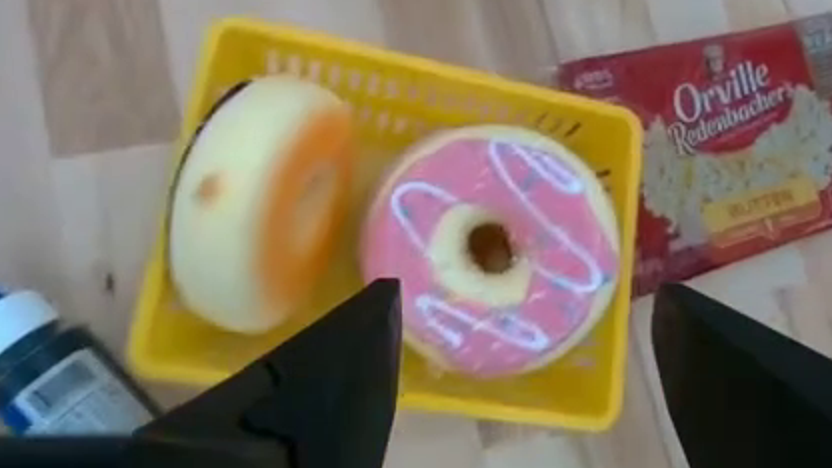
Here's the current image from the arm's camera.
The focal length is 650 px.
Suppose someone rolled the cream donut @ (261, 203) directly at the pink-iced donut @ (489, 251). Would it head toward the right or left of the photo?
right

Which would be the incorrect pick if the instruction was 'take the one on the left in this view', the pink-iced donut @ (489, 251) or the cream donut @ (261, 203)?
the pink-iced donut

